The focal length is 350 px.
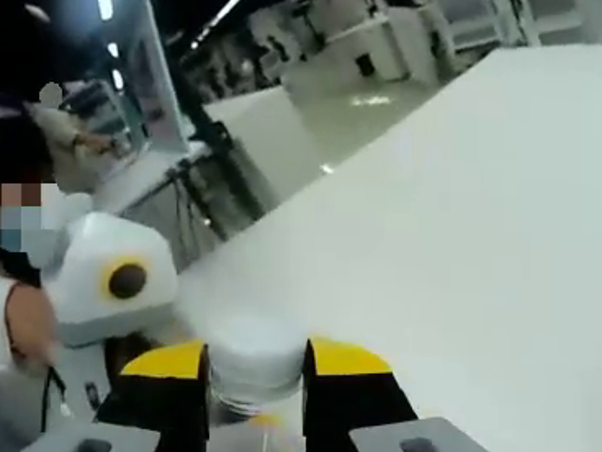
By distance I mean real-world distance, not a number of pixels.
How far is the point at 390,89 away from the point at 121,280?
13.292 feet

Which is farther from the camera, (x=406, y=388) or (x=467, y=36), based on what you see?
(x=467, y=36)

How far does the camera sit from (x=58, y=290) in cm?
13.9

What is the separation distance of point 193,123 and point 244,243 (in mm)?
276

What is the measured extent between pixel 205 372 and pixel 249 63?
17.588 ft

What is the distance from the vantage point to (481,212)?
13.31 inches

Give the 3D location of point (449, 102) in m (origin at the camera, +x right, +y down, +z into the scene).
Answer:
(0.305, -0.235, 0.619)

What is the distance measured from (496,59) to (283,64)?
476.5cm

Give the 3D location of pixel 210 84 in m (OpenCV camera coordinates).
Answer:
(-1.311, -2.092, 4.688)

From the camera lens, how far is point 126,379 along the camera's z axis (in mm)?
76

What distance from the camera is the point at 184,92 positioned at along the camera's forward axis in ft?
1.936

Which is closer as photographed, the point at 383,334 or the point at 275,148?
the point at 383,334

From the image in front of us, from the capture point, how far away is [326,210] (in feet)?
1.620

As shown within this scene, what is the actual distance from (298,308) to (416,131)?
395mm

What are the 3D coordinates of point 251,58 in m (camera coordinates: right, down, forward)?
(-0.703, -2.530, 4.760)

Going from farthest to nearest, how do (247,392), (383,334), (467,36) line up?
1. (467,36)
2. (383,334)
3. (247,392)

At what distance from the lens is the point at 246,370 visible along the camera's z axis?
0.099 m

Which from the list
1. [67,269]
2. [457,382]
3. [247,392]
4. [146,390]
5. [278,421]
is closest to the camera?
[146,390]

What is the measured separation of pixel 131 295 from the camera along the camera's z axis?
0.521ft

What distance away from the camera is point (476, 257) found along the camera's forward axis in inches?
11.54

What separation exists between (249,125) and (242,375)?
185.1cm

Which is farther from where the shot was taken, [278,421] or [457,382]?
[278,421]

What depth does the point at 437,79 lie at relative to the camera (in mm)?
3145
